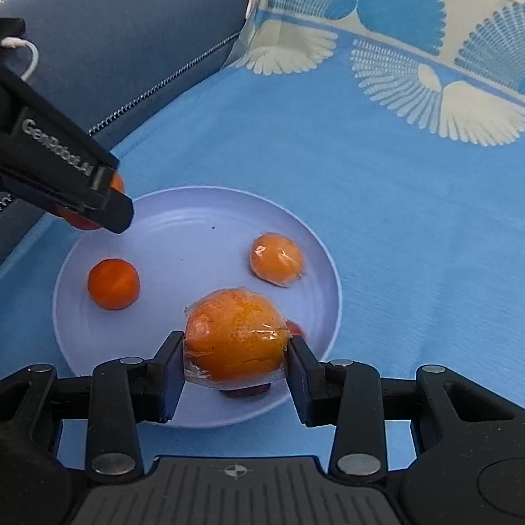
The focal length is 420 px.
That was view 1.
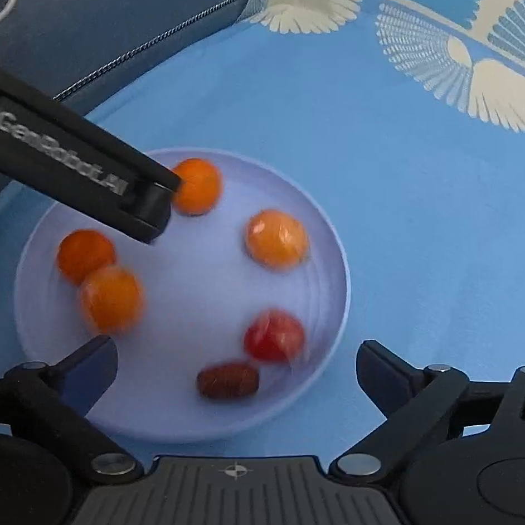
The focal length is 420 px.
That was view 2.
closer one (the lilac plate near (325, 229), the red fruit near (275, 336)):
The red fruit.
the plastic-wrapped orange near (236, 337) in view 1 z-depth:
126 millimetres.
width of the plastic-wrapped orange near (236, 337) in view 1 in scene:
33 millimetres.
